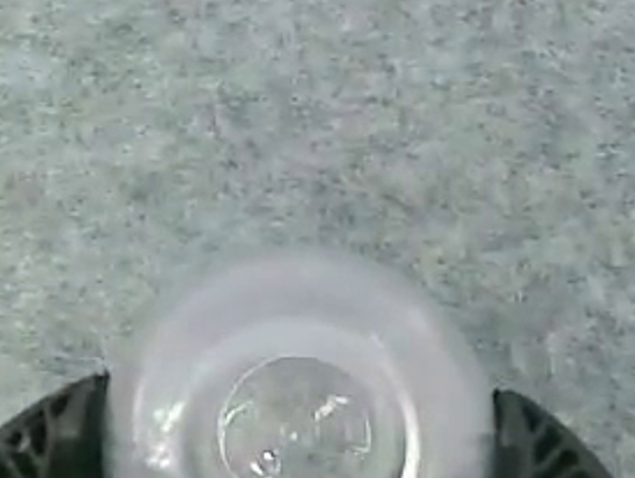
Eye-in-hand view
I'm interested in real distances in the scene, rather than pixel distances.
From pixel column 633, row 455 to pixel column 580, row 402 it is 1.5 cm.
From pixel column 381, row 465 to pixel column 52, row 54 it is 18.2 cm.
From pixel column 156, row 196 to pixel column 555, row 63 it is 10.7 cm.
